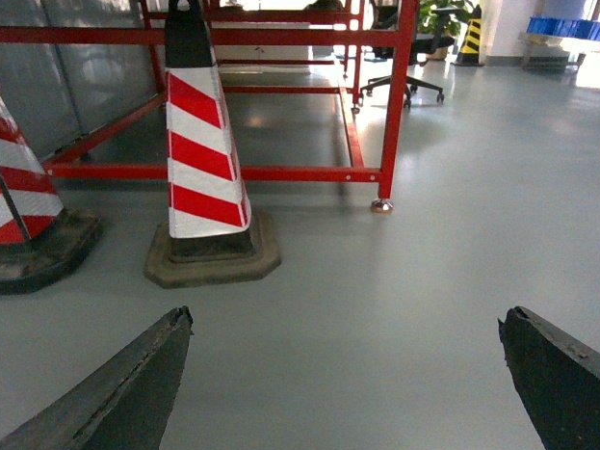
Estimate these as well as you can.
depth to pixel (39, 211) (cm): 105.3
pixel (82, 239) camera range (cm): 111.5
depth reading for pixel (47, 199) (cm): 109.3
pixel (94, 240) depth (from camera) (cm): 119.3
pixel (55, 233) depth (cm): 110.9
pixel (172, 247) vs pixel (570, 432) nearer: pixel (570, 432)
distance between pixel (94, 240) and pixel (172, 247) (cm): 32.0
